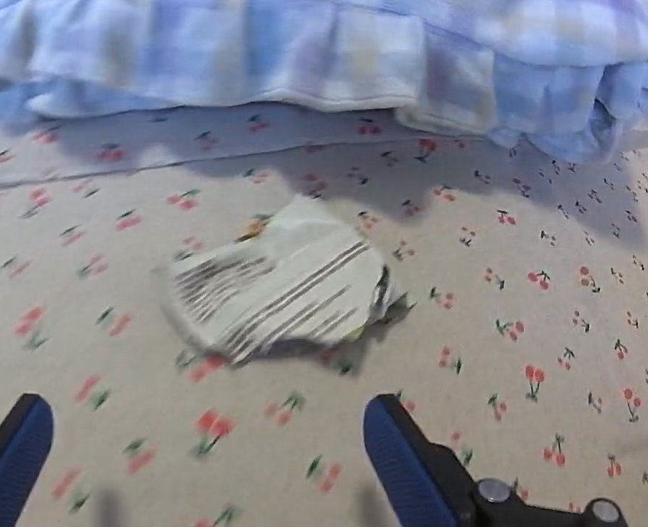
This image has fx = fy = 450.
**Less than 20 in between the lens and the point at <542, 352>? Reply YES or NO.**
YES.

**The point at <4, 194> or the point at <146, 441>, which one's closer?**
The point at <146, 441>.

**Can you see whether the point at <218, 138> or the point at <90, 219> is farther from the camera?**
That's the point at <218, 138>.

